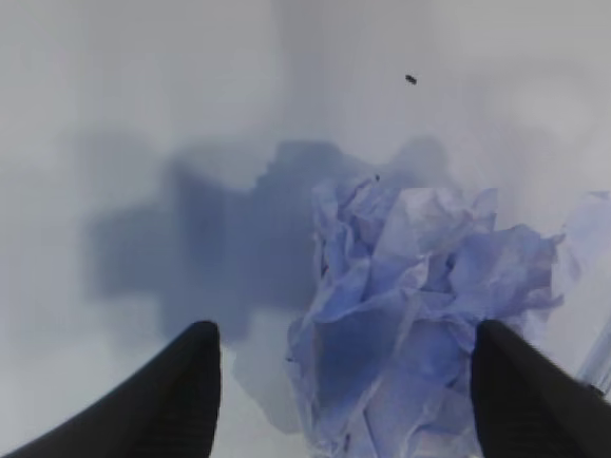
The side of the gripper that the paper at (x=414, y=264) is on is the right.
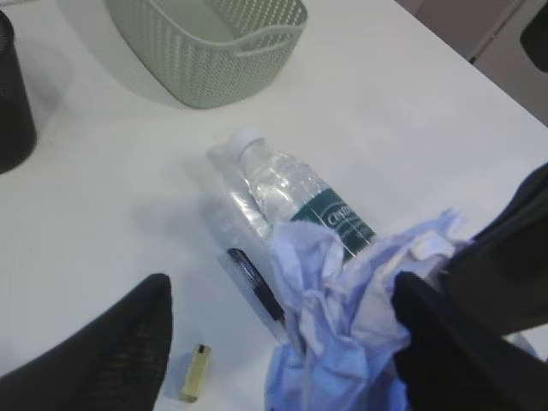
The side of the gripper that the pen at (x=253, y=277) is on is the left.
